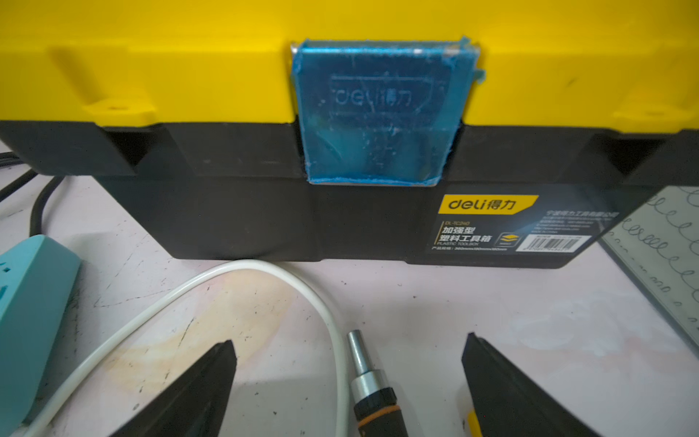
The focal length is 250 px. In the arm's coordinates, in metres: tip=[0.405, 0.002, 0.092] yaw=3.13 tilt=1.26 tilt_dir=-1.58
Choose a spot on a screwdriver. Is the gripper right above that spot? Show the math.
Screwdriver: pixel (377, 410)
Spot straight below the gripper: (346, 395)
Gap right in the image ~ 0.016 m
Gap up in the image ~ -0.008 m
Image right, in the arm's axes = (cos(yaw), sin(yaw)) = (cos(3.13), sin(3.13)) = (-1.000, 0.012)
Image up, in the arm's axes = (-sin(yaw), cos(yaw)) = (-0.012, -1.000)
Move = gap right * image right + gap up * image up = 0.016 * (-1.000, 0.012) + (-0.008) * (-0.012, -1.000) = (-0.016, 0.008) m
Goal = tip + move = (0.405, 0.002) + (-0.016, 0.008) = (0.389, 0.010) m
Length of the move = sqrt((-0.016)**2 + 0.008**2) = 0.018 m
Lined up (within 0.02 m)? 0.018 < 0.02, so yes
